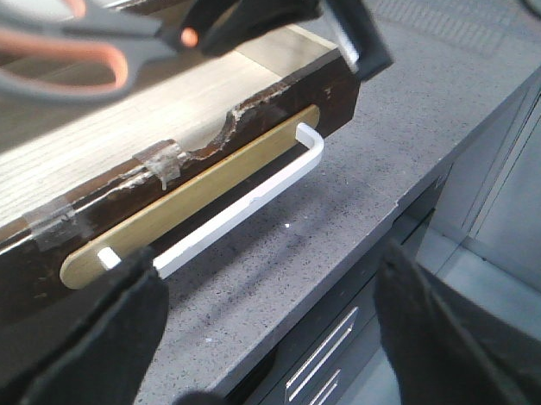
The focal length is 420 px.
Of the spot at pixel [130, 366] and the spot at pixel [294, 134], the one with the larger depth is the spot at pixel [294, 134].
Of the spot at pixel [172, 73] and the spot at pixel [33, 188], the one with the larger depth is the spot at pixel [172, 73].
Of the spot at pixel [393, 55] and the spot at pixel [198, 202], the one with the larger depth is the spot at pixel [393, 55].
In this image, the depth of the spot at pixel [374, 33] is roughly 0.206 metres.
